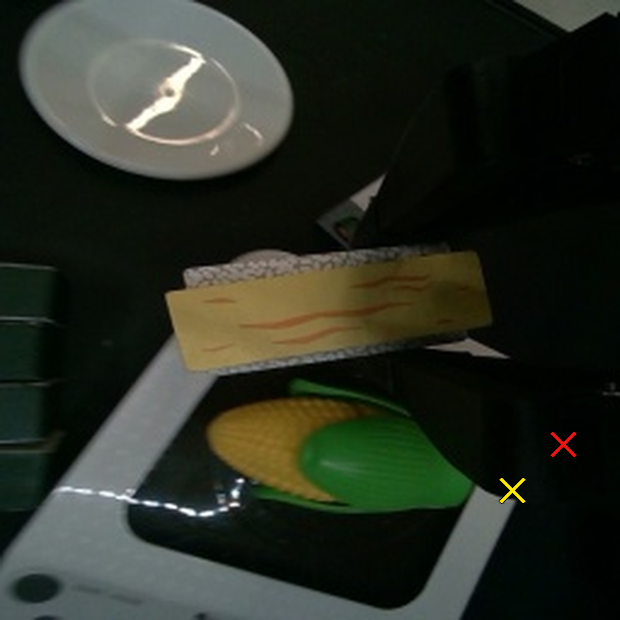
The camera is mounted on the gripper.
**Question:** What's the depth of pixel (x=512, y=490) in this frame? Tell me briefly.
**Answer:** Somewhere near 2.8 inches.

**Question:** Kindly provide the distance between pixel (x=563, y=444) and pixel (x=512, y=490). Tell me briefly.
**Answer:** ~0.4 inches

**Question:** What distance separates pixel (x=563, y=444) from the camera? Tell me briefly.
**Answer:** Looks like 2.7 inches.

